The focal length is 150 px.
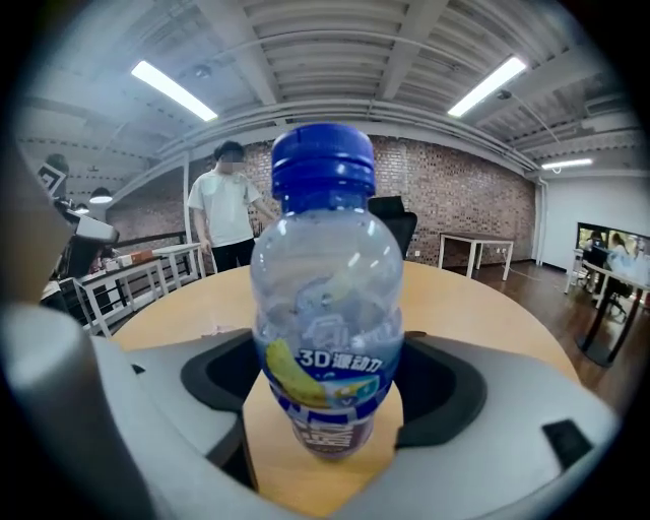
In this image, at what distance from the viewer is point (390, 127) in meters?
2.30

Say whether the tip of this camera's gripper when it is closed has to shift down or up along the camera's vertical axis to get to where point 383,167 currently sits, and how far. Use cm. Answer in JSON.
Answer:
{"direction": "up", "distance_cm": 175.3}

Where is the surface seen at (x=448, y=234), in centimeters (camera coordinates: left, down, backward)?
(-245.4, -49.1, -252.7)

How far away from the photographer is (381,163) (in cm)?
249.9

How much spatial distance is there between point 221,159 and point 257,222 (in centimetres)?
180.6

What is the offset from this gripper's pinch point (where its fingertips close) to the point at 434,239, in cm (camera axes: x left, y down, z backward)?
(-229.5, -46.5, -266.8)

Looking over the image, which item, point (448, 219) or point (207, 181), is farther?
point (448, 219)

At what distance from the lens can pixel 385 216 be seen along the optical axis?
1.26 m

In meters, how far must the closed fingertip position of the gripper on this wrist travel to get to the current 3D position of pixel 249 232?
1.52

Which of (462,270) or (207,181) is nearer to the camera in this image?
(207,181)

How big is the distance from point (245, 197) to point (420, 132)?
11.265 ft

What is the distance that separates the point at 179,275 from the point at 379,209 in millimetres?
4377

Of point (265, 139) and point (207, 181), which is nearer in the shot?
point (207, 181)

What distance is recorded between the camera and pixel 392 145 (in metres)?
2.42

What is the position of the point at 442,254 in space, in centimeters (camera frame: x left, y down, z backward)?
(-246.7, -10.0, -274.0)

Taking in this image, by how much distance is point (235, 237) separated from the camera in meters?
1.32

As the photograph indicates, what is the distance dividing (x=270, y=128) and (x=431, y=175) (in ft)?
10.82

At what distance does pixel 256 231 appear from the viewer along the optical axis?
2.89 m

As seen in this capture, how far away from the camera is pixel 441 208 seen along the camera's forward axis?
2.64m

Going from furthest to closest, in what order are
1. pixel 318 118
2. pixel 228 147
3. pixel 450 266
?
pixel 450 266 → pixel 318 118 → pixel 228 147

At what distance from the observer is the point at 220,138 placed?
2.53 meters

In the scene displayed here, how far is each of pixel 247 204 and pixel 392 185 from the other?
2492 mm

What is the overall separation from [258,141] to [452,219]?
4.28 m

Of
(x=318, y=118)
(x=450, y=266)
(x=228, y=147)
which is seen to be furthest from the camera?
(x=450, y=266)

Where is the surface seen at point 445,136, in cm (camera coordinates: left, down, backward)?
(-256.5, -256.4, -221.8)

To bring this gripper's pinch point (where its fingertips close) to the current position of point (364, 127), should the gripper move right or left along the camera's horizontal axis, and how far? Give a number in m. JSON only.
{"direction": "right", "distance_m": 0.787}

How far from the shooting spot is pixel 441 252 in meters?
2.74
